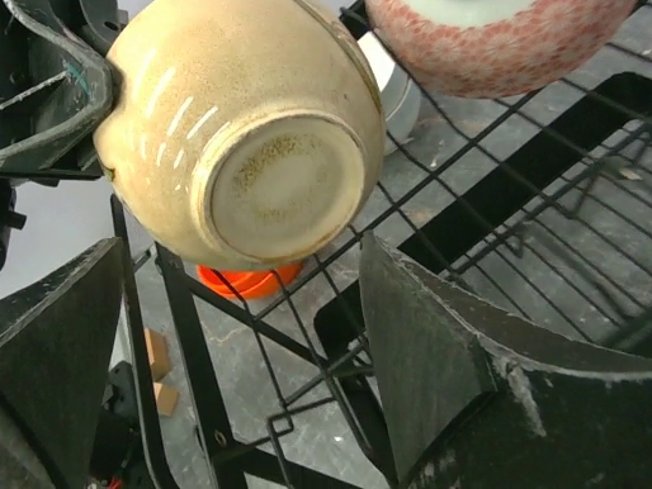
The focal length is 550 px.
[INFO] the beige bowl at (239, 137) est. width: 9.8 cm.
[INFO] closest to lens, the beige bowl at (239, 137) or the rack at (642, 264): The beige bowl.
